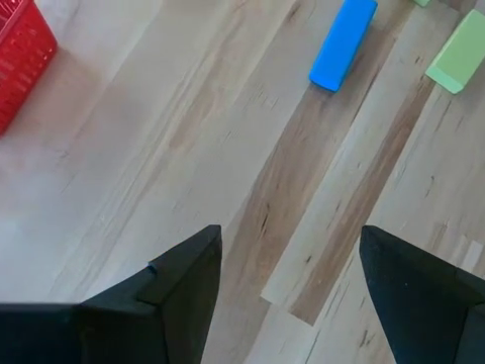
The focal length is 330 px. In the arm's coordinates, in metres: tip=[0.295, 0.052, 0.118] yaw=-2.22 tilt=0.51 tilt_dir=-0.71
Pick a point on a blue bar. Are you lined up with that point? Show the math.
Blue bar: at (344, 42)
Spot straight below the gripper: (275, 239)
Offset right in the picture ≈ 0.052 m
Offset up in the picture ≈ 0.147 m
Picture right, in the arm's axes = (cos(yaw), sin(yaw)) = (cos(-2.22), sin(-2.22)) = (-0.605, -0.797)
Picture up, in the arm's axes = (-sin(yaw), cos(yaw)) = (0.797, -0.605)
Move = offset right × picture right + offset up × picture up = 0.052 × (-0.605, -0.797) + 0.147 × (0.797, -0.605) = (0.086, -0.130) m
New position = tip + move = (0.295, 0.052) + (0.086, -0.130) = (0.381, -0.078) m
Distance to move = √(0.086² + (-0.130)²) = 0.156 m
Lined up (within 0.02 m)? 0.156 ≥ 0.02, so no
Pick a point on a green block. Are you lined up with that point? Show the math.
Green block: at (464, 50)
Spot straight below the gripper: (275, 239)
Offset right in the picture ≈ 0.147 m
Offset up in the picture ≈ 0.145 m
Picture right, in the arm's axes = (cos(yaw), sin(yaw)) = (cos(-2.22), sin(-2.22)) = (-0.605, -0.797)
Picture up, in the arm's axes = (-sin(yaw), cos(yaw)) = (0.797, -0.605)
Move = offset right × picture right + offset up × picture up = 0.147 × (-0.605, -0.797) + 0.145 × (0.797, -0.605) = (0.027, -0.205) m
New position = tip + move = (0.295, 0.052) + (0.027, -0.205) = (0.322, -0.153) m
Distance to move = √(0.027² + (-0.205)²) = 0.207 m
Lined up (within 0.02 m)? 0.207 ≥ 0.02, so no
